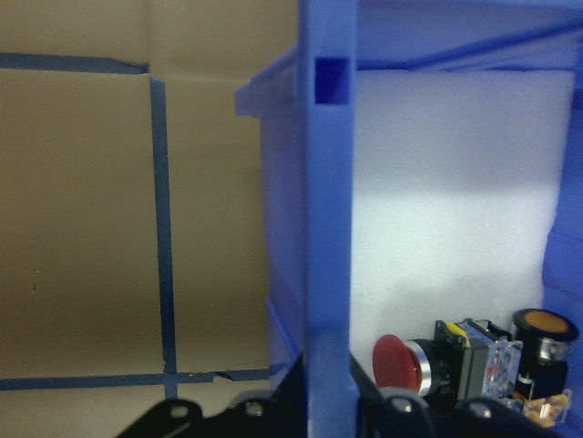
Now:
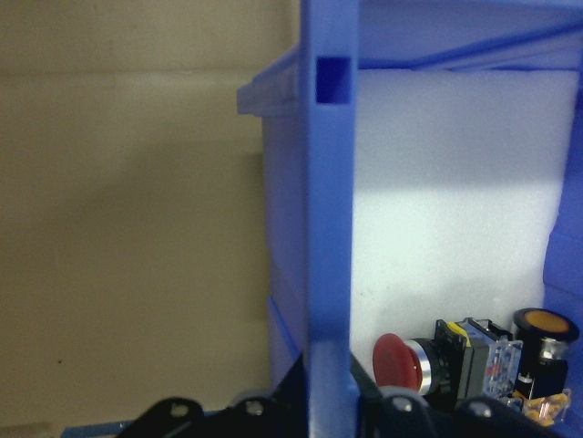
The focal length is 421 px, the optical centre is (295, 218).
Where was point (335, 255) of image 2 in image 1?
moved
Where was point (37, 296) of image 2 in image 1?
out of view
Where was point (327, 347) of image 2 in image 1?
moved
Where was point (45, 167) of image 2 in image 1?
out of view
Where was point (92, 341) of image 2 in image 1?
out of view
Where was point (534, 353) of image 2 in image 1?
moved
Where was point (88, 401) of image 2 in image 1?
out of view
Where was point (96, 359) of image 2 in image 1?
out of view
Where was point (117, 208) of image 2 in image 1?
out of view
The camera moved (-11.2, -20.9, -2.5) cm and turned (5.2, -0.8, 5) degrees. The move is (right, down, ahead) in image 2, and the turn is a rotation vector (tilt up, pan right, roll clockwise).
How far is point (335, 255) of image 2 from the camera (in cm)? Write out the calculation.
Match in image 1: it moved, so can't triangulate
Depth ≈ 11.0 cm
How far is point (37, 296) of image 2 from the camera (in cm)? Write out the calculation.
Match in image 1: out of view, so can't triangulate
Depth ≈ 28.4 cm
